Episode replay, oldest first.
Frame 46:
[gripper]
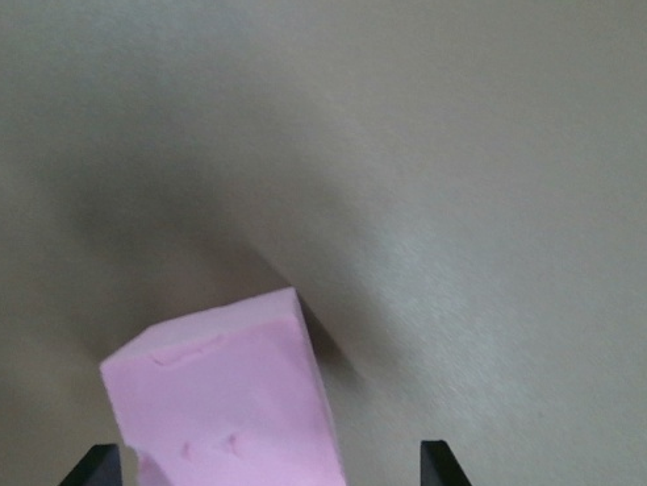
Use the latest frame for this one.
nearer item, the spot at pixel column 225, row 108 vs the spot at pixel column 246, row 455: The spot at pixel column 246, row 455.
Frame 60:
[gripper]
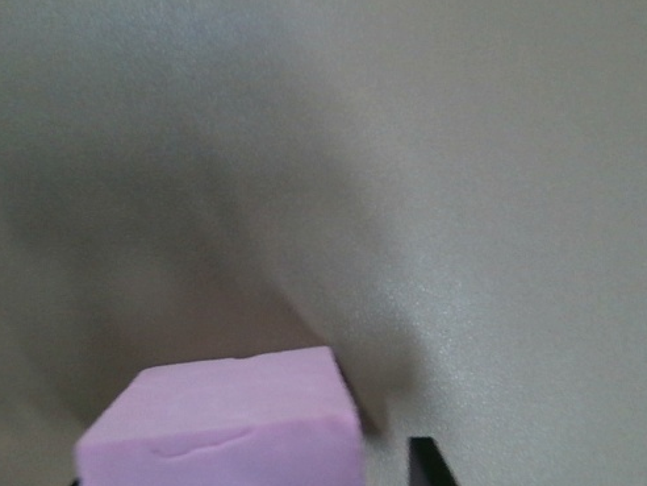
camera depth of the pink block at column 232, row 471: 10 cm.
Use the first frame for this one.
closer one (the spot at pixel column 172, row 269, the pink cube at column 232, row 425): The pink cube at column 232, row 425.
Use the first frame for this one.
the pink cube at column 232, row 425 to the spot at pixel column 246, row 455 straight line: 1 cm.
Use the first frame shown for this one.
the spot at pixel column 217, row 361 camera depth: 14 cm.
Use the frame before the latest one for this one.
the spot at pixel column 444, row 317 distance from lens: 21 cm.
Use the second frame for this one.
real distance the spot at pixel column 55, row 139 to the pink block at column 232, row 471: 12 cm.
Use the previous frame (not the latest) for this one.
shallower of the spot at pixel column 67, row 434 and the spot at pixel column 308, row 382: The spot at pixel column 308, row 382.
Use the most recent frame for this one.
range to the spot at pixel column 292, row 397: 12 cm.
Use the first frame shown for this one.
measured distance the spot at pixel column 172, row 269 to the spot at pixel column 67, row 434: 8 cm.
